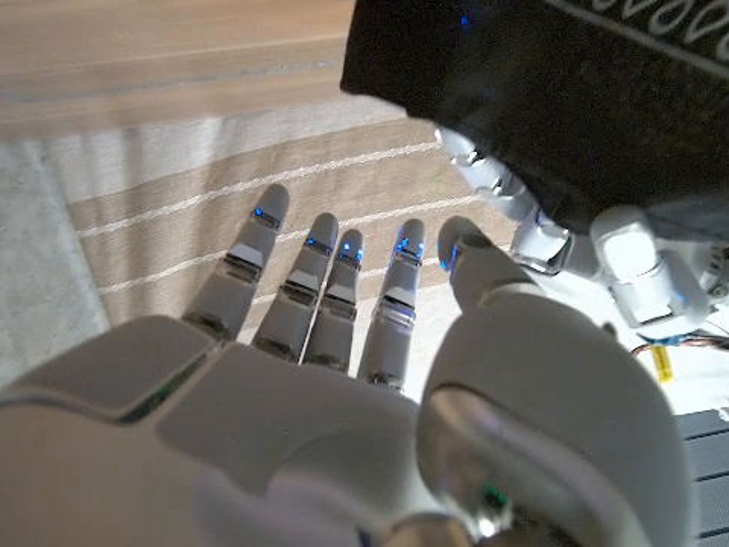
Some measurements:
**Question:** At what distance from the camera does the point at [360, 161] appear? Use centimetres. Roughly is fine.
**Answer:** Looks like 65 cm.

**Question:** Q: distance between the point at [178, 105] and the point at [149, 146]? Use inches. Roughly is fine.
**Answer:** It comes to 7 in.

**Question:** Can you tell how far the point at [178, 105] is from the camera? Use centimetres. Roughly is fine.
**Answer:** Its depth is about 49 cm.

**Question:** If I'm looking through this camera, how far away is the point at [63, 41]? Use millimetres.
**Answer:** About 248 mm from the camera.

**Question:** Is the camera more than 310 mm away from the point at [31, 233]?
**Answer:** Yes

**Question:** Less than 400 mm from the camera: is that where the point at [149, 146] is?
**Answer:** No

